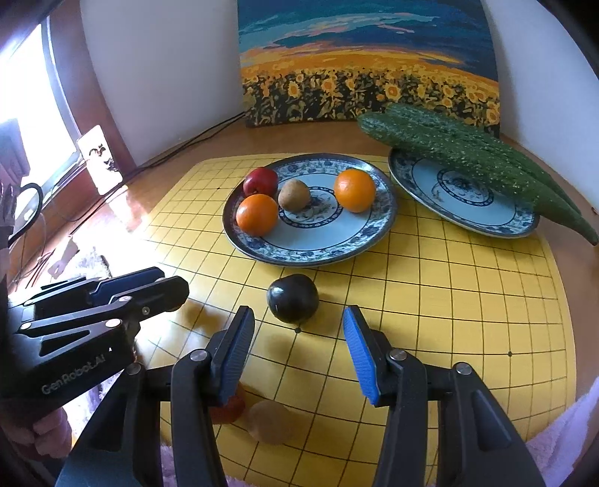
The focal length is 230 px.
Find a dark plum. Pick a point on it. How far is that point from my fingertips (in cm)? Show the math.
Where the fingertips would meet: pixel (302, 314), depth ≈ 12.9 cm
Dark plum: pixel (292, 298), depth ≈ 12.1 cm
Ahead = object depth − fingertip depth = 12.1 − 12.9 = -0.8 cm
Right of the fingertips ≈ -0.5 cm
Down from the fingertips ≈ -1.1 cm
Distance = √(ahead² + right² + down²) = √((-0.8)² + (-0.5)² + (-1.1)²) = 1.4 cm
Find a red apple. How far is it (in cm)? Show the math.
Location: (261, 181)
Edge pixels: (243, 181), (278, 182)
Apparent span = √((278 − 243)² + (182 − 181)²) = 35 px
Physical span ≈ 3.1 cm
Depth = focal length × physical span / apparent span = 230 × 3.1 / 35 = 20.4 cm
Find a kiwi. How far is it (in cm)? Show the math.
Location: (293, 194)
Edge pixels: (286, 211), (303, 182)
Apparent span = √((303 − 286)² + (211 − 182)²) = 34 px
Physical span ≈ 2.8 cm
Depth = focal length × physical span / apparent span = 230 × 2.8 / 34 = 18.9 cm
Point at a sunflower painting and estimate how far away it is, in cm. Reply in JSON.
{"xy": [370, 63], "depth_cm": 27.9}
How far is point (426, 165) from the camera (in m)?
0.215
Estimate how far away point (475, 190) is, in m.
0.180
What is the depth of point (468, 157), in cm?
15.2
